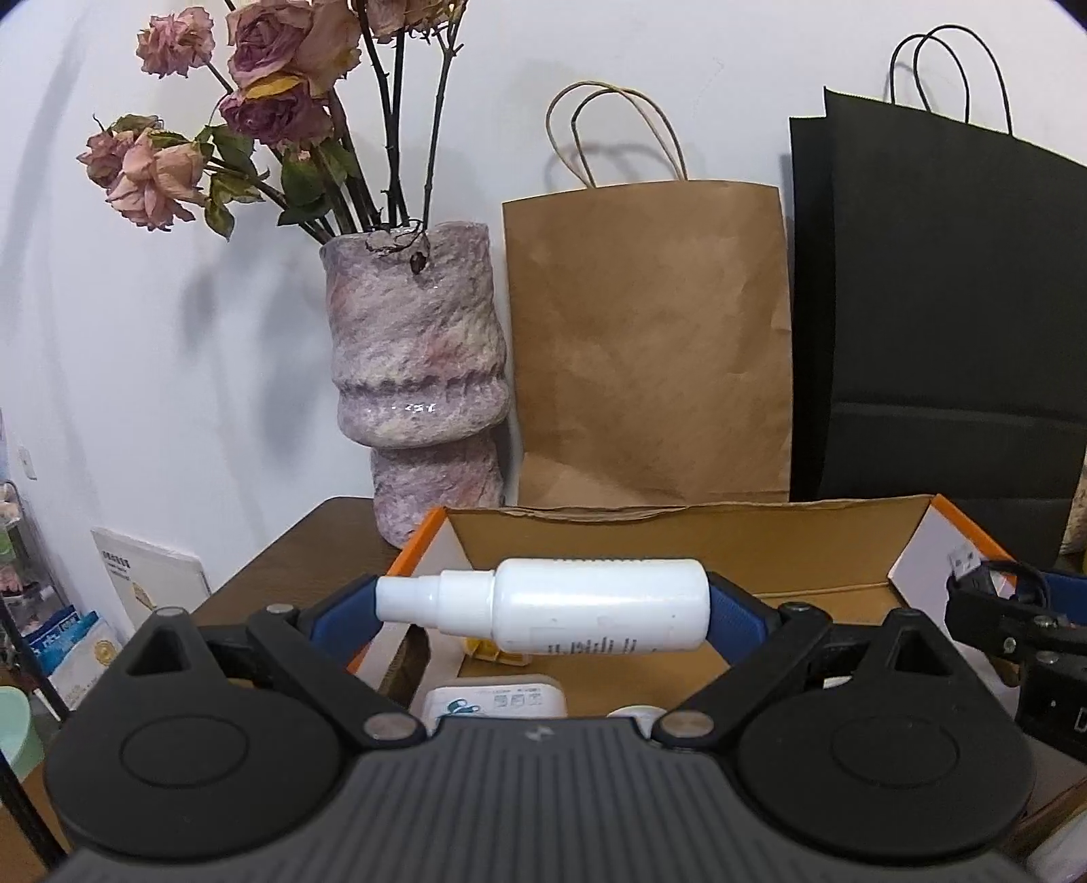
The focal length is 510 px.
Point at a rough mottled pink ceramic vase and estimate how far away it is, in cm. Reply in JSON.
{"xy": [416, 344], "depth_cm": 31.2}
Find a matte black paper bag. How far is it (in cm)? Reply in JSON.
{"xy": [941, 280], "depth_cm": 22.9}
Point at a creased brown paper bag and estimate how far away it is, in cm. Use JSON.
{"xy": [651, 295], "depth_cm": 32.6}
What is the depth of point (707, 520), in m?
0.29
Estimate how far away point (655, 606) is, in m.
0.12
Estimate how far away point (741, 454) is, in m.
0.33
